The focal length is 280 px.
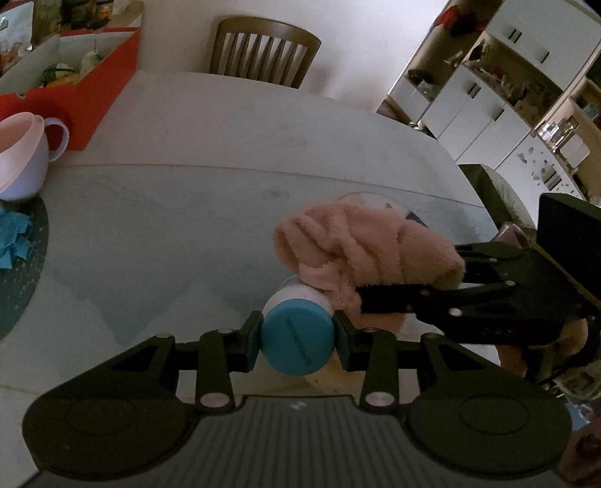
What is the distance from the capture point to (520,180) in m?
1.67

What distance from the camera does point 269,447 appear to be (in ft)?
0.14

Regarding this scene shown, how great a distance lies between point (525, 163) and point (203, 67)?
2.32 metres

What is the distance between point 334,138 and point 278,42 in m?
0.85

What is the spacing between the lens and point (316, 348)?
0.13m

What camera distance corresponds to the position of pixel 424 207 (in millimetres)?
513

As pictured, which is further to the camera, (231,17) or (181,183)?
(231,17)

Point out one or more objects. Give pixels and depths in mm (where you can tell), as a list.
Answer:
- fluffy pink cloth (356,243): 178 mm
- lilac cup (21,158)
- blue cap (298,351): 130 mm
- red box (101,86): 290 mm
- glass-topped table (188,225)
- wooden chair (262,48): 993 mm

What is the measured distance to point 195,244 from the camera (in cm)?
30.1

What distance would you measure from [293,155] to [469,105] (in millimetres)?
2553

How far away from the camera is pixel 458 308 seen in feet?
0.45

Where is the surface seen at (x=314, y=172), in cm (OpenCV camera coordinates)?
(2.7, -12.7, 44.2)

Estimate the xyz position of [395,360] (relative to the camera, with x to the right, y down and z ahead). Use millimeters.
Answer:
(31, 35, 81)

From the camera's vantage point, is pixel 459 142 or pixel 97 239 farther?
pixel 459 142

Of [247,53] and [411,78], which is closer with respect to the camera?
[247,53]

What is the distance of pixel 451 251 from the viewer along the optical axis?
15.4 centimetres

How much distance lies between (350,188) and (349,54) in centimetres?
109.7

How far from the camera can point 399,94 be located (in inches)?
111.16
